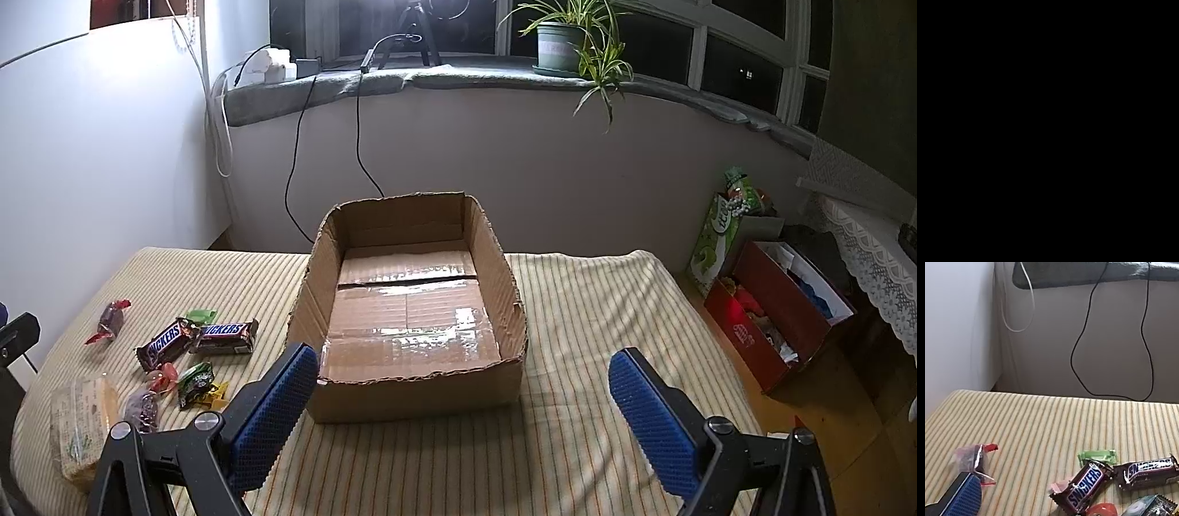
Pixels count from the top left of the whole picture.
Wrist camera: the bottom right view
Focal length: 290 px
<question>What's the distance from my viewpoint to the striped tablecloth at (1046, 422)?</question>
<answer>About 0.404 m from the camera.</answer>
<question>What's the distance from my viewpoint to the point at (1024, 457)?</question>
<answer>About 0.345 m from the camera.</answer>
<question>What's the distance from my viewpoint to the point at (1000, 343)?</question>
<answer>About 0.762 m from the camera.</answer>
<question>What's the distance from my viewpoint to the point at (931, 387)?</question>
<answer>About 0.470 m from the camera.</answer>
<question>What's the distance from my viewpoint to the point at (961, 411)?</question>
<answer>About 0.432 m from the camera.</answer>
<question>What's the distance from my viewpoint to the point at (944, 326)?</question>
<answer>About 0.493 m from the camera.</answer>
